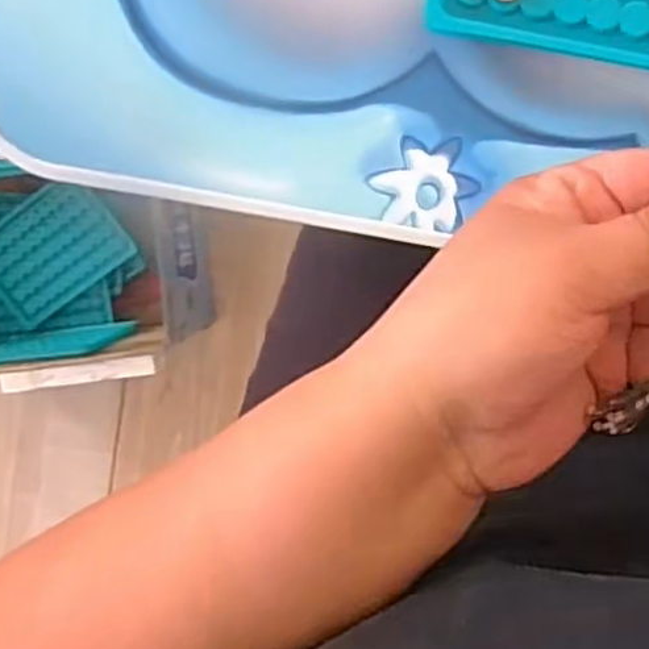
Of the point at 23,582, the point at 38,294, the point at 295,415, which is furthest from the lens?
the point at 38,294

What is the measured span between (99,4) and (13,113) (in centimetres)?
4.8

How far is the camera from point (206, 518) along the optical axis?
239 millimetres

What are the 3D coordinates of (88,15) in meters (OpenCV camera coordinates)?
(-0.080, -0.110, 0.303)

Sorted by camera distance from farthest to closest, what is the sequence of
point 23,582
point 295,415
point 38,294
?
point 38,294 > point 23,582 > point 295,415

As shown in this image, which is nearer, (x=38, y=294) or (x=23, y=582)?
(x=23, y=582)

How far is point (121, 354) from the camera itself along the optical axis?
75.1 cm

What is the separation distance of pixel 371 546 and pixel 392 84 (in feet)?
0.508

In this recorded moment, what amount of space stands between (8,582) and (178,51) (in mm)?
174

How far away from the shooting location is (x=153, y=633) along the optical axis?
9.50 inches

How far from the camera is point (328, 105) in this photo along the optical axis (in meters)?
0.295

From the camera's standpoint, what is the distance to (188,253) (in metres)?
0.780

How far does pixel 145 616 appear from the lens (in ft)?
0.797

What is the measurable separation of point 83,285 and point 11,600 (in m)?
0.589

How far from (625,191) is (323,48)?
0.404ft

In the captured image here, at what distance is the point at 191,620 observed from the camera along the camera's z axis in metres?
0.239

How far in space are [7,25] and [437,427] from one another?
8.26 inches

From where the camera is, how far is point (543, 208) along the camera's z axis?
0.228m

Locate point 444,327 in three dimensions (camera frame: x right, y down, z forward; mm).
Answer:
(32, 0, 214)

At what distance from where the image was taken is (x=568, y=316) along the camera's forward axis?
207mm

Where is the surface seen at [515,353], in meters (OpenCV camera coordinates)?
(0.049, 0.007, 0.210)
